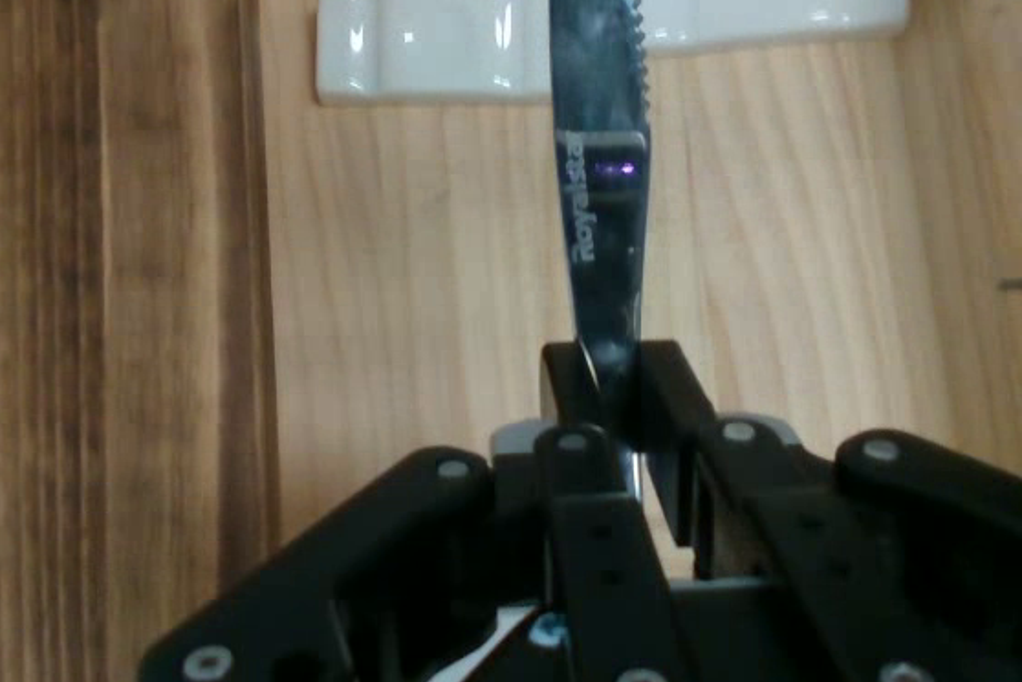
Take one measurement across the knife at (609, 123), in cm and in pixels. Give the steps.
True size ≈ 1.5 cm
Endpoints: (554, 126), (648, 121)
Apparent size = √((648 - 554)² + (126 - 121)²) = 94 px
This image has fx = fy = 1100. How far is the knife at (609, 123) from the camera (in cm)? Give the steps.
Distance from the camera = focal length · true size / apparent size = 1100 · 1.5 / 94 = 17.6 cm
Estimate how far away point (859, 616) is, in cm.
10.1
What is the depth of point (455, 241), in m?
0.442
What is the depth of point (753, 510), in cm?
12.2
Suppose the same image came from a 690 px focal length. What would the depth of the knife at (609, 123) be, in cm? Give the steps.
Distance from the camera = focal length · true size / apparent size = 690 · 1.5 / 94 = 11.0 cm
